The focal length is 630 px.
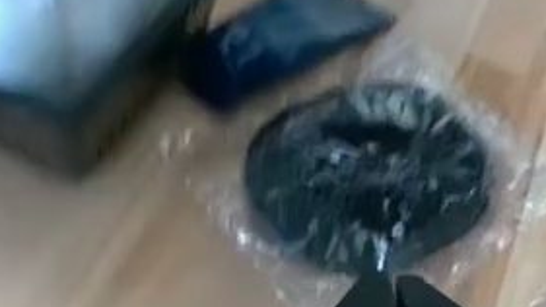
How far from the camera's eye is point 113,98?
0.187 metres

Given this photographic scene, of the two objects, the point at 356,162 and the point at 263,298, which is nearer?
the point at 263,298

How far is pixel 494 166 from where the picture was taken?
235mm

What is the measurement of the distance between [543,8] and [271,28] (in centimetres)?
15.3

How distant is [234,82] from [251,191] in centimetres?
3.9

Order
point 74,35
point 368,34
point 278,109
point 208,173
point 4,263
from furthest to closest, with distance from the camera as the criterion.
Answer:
point 368,34
point 278,109
point 208,173
point 4,263
point 74,35

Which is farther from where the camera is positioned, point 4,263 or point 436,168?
point 436,168

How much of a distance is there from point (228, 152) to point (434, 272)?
0.082m

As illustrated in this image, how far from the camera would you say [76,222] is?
0.201 meters

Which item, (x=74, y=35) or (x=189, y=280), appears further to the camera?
(x=189, y=280)

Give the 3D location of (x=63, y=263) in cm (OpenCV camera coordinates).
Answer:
(-6.2, 3.3, 19.2)

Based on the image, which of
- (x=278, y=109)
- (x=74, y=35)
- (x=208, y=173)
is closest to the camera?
(x=74, y=35)

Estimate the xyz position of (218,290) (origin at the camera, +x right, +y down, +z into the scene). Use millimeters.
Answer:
(-16, 42, 191)

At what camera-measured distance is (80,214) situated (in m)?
0.203

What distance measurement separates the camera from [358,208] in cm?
20.7

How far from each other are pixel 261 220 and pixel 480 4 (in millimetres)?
169

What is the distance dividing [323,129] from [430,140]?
1.60 inches

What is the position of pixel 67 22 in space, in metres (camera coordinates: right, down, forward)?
(-0.050, -0.032, 0.163)

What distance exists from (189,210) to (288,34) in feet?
0.249

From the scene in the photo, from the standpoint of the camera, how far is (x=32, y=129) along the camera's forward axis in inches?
6.82

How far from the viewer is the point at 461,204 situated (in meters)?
0.216

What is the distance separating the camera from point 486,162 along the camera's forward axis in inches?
9.17

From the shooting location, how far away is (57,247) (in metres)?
0.195
